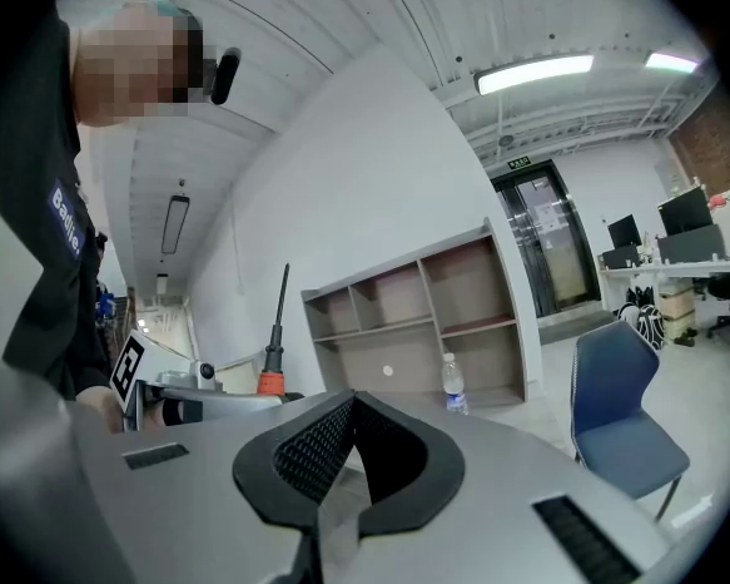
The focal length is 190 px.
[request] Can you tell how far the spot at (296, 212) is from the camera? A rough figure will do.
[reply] 112 cm.
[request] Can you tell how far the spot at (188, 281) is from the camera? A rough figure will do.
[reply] 299 cm.
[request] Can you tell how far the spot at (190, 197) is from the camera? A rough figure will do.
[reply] 153 cm.
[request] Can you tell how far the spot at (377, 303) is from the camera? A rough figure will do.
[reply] 87 cm.
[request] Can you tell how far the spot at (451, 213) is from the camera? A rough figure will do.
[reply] 67 cm.
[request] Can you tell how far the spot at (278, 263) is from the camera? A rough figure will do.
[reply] 123 cm.
